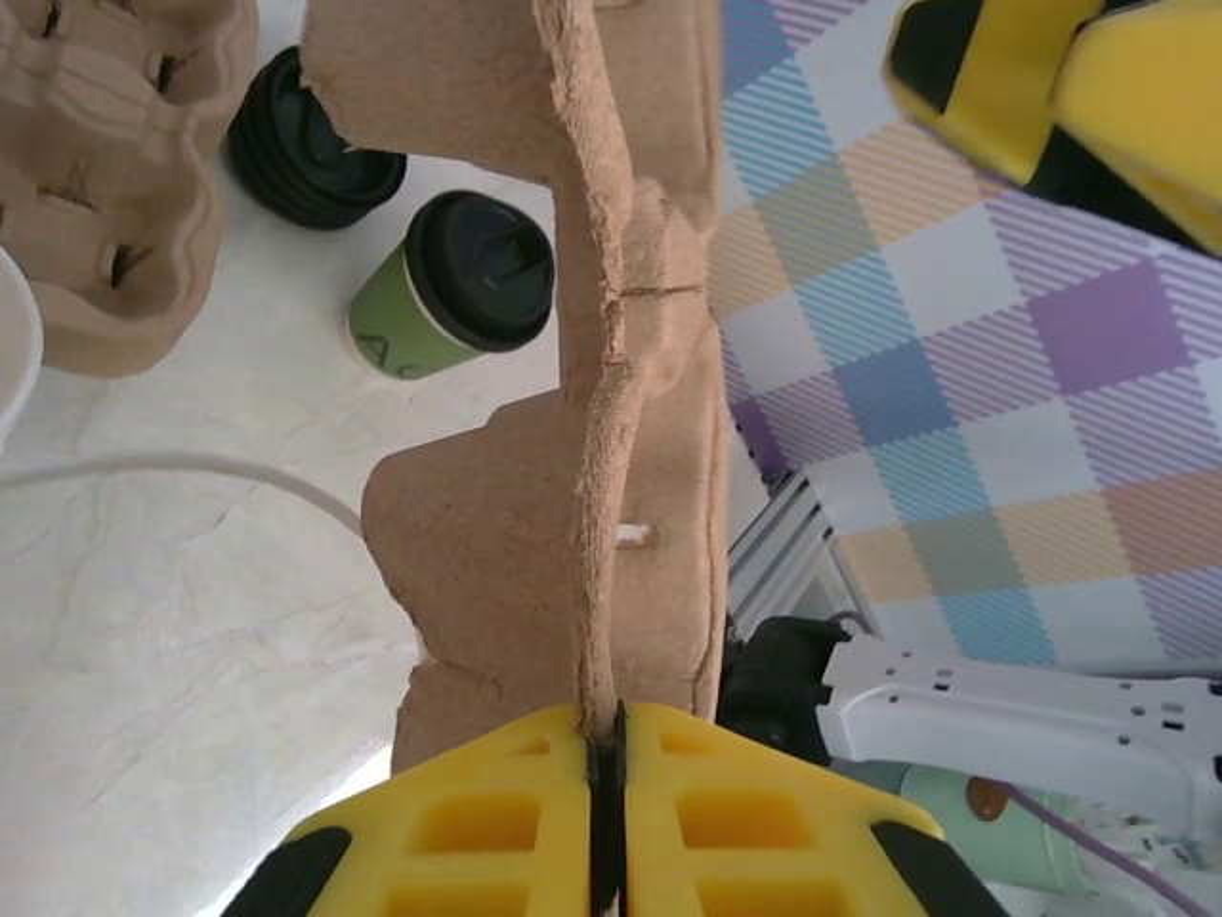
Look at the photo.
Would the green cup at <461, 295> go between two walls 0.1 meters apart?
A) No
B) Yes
B
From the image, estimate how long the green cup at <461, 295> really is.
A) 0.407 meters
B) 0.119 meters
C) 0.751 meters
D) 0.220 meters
B
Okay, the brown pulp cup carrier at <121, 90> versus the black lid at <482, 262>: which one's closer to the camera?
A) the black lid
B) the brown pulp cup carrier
B
